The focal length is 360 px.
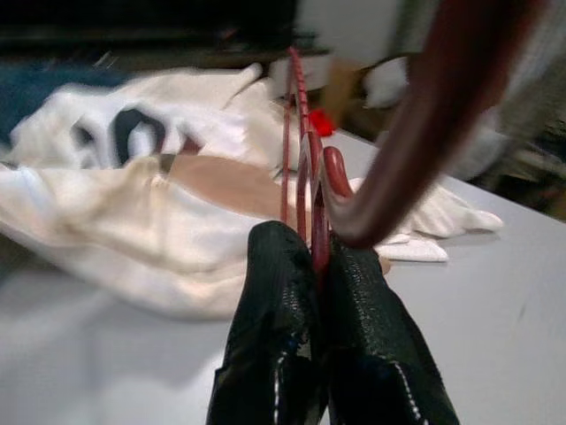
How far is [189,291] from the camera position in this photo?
0.949 ft

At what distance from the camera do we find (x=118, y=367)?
0.259m

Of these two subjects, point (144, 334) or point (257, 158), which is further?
point (257, 158)

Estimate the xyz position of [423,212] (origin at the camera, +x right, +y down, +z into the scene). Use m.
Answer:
(0.187, 0.003, 0.474)

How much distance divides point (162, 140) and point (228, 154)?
3.84 inches

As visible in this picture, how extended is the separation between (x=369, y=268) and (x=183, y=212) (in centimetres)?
26.4

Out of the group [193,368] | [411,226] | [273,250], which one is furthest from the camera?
[411,226]

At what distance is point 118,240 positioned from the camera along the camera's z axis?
283 mm

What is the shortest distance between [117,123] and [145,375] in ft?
0.734

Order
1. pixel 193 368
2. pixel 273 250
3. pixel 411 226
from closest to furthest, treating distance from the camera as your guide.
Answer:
1. pixel 273 250
2. pixel 193 368
3. pixel 411 226

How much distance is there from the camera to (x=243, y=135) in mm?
471

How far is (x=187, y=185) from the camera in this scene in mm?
325

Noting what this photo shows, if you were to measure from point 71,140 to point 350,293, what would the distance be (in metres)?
0.336

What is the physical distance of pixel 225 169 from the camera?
348 millimetres

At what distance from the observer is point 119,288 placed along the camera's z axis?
295 millimetres

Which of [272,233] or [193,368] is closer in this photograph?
[272,233]

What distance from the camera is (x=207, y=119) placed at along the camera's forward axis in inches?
16.57

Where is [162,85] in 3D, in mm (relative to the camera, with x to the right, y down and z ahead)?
(-159, -166, 482)

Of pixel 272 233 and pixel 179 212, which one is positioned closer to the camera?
pixel 272 233

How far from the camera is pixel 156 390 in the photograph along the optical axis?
0.818 ft

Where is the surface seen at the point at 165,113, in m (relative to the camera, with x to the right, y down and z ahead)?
(-0.123, -0.102, 0.384)

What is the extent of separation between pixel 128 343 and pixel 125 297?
4.7cm

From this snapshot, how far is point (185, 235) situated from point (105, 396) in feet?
0.412
